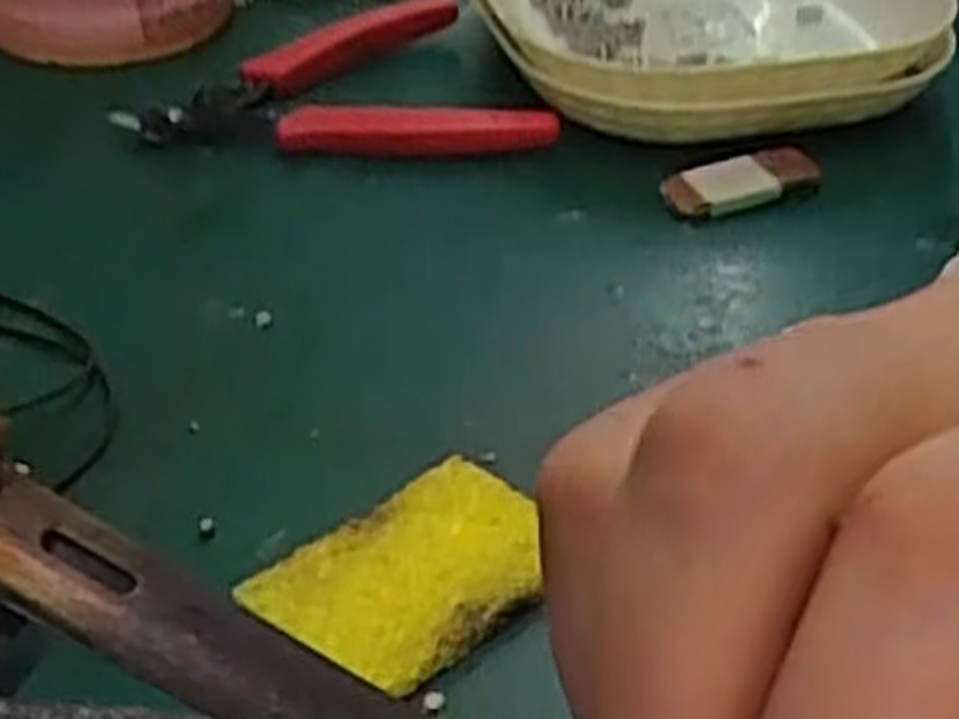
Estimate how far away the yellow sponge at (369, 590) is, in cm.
26.0
